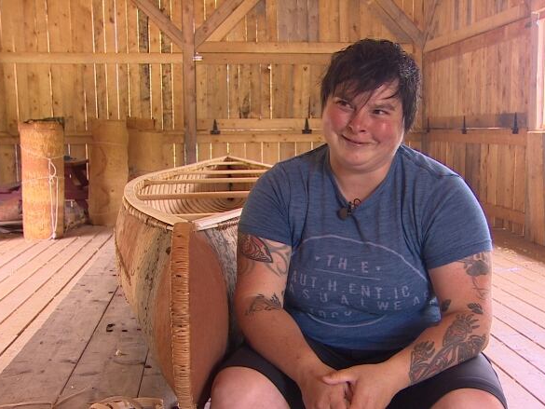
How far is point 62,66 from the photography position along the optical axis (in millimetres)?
8627

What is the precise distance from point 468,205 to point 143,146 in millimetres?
6622

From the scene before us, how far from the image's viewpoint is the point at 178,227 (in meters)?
1.49

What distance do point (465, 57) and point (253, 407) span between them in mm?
6830

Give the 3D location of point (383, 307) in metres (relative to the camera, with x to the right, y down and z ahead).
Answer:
(0.28, 0.26, 1.51)

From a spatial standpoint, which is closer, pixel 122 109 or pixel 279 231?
pixel 279 231

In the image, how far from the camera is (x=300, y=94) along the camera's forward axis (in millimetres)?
8843

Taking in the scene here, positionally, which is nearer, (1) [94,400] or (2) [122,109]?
(1) [94,400]

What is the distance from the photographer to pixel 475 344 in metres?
1.41

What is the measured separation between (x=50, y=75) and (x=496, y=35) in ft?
19.4

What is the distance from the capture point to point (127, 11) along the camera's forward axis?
8686 mm

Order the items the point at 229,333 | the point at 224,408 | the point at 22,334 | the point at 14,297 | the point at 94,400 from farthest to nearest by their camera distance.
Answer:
the point at 14,297
the point at 22,334
the point at 94,400
the point at 229,333
the point at 224,408

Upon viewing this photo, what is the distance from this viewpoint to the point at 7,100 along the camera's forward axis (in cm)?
869

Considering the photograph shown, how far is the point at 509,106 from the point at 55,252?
184 inches

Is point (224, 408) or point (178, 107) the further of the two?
point (178, 107)

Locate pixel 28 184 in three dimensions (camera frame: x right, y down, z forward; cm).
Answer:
(-227, -19, 575)

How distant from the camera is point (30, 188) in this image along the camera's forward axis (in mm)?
5765

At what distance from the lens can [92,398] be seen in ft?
7.89

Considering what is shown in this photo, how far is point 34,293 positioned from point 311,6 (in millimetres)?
6272

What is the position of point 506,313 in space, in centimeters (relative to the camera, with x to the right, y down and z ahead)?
(136, 63, 351)

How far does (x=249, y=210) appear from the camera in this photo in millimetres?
1615

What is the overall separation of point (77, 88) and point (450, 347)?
8.19 meters

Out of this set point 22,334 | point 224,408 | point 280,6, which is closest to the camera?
point 224,408
